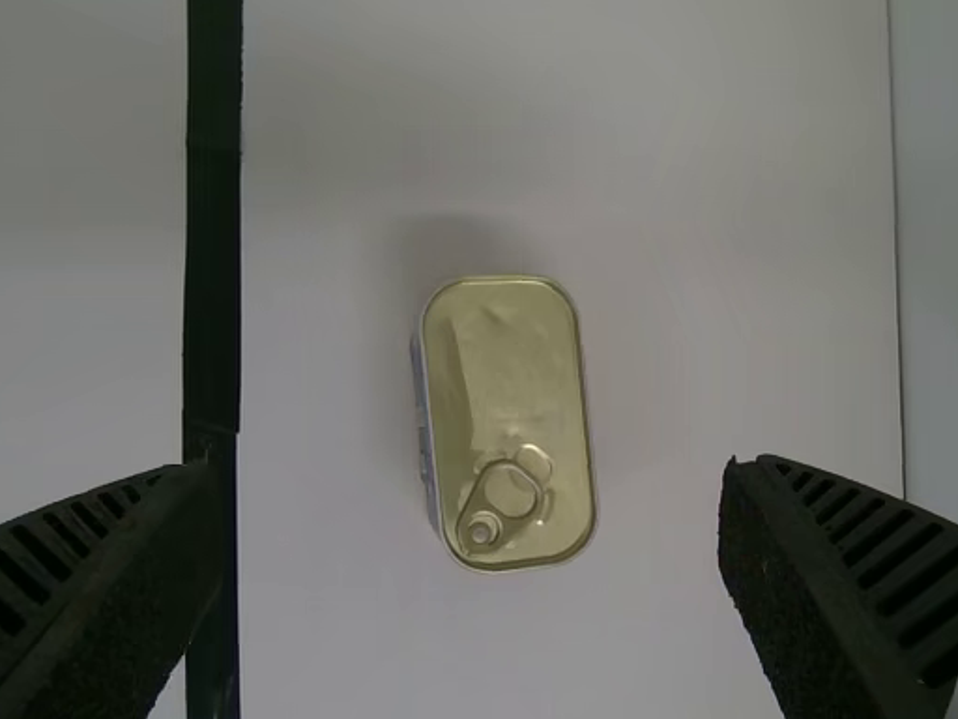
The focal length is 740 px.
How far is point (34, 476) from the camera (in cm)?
25.2
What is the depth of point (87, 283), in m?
0.26
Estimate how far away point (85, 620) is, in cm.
7.7
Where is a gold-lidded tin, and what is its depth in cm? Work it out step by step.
Pixel: (498, 367)
Opposite edges: (488, 278), (516, 568)
Apparent size = sqrt((516 - 488)^2 + (568 - 278)^2) = 291 px
Real size: about 9.8 cm
Distance = focal length * real size / apparent size = 740 * 9.8 / 291 = 24.9 cm
